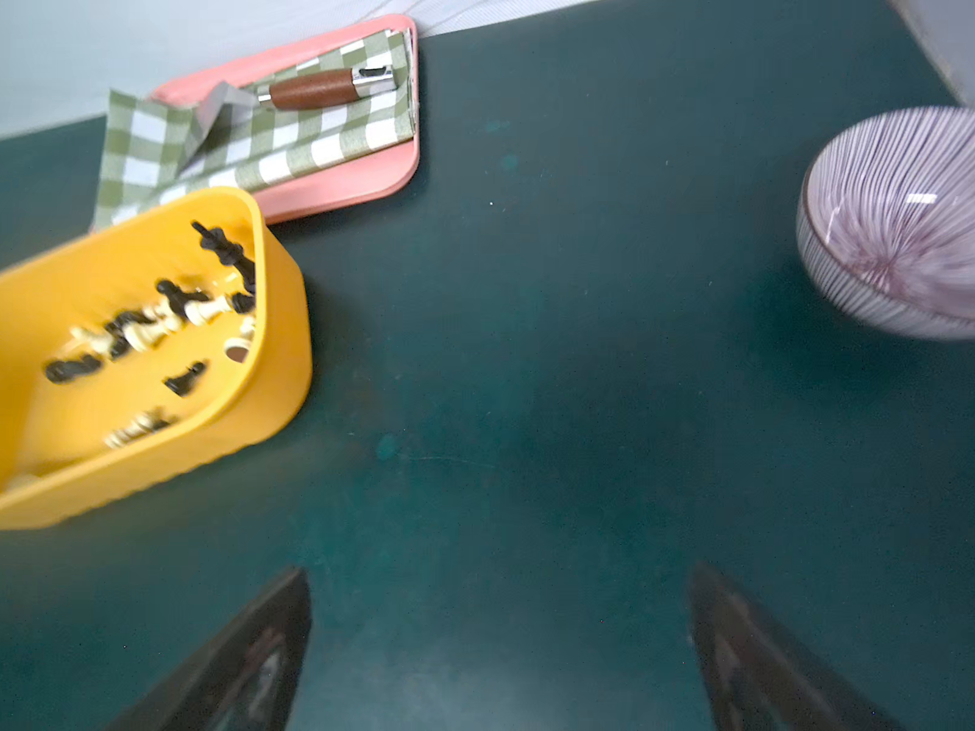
**Question:** Vertical misalignment, gripper frame, to the striped bowl at pixel (933, 226): how much and which way (mm)?
**Answer:** The gripper's vertical error to the striped bowl at pixel (933, 226), expressed in its own frame, is 49 millimeters up.

**Question:** How far am I from the box at pixel (162, 467), measured at the fingertips (mm)?
**Answer:** The straight-line distance between the gripper tips and the box at pixel (162, 467) is 251 millimeters.

**Question:** how far is the striped bowl at pixel (933, 226) in front of gripper along the direction its pointing
I need it in mm.
**Answer:** The gripper's remaining advance to be level with the striped bowl at pixel (933, 226) is 163 millimeters.

**Question:** Sideways distance, fingertips to the striped bowl at pixel (933, 226) (mm)?
**Answer:** Taken left-right from the claw, the striped bowl at pixel (933, 226) is located 235 millimeters to the right.

